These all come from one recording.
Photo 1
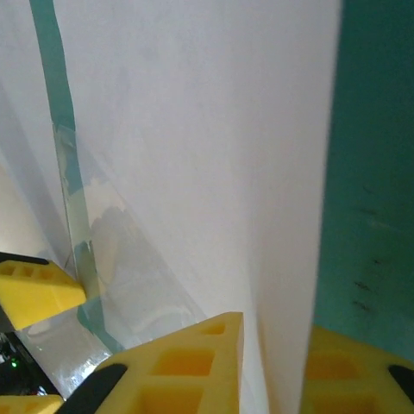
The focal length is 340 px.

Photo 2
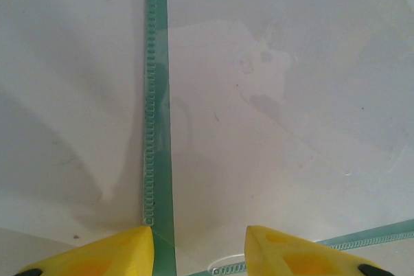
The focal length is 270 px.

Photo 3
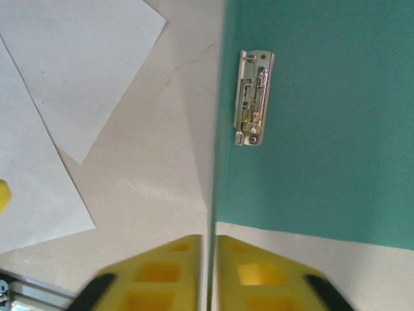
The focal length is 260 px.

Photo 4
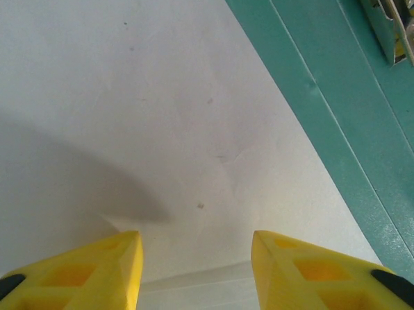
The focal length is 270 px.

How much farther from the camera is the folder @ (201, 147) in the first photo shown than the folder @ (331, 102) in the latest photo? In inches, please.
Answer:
1.1 inches
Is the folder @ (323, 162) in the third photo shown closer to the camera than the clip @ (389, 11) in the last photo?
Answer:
no
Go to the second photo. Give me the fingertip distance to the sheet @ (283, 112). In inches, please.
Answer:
2.4 inches
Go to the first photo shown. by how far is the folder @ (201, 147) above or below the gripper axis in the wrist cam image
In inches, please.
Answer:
up 1.4 inches
